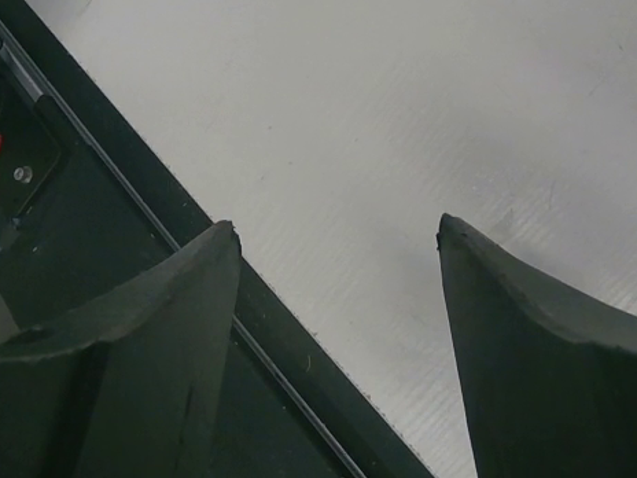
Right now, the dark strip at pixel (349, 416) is 18.3 centimeters from the gripper tips.
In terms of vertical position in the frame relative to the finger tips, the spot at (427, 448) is further down.
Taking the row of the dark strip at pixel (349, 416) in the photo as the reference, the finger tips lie above it.
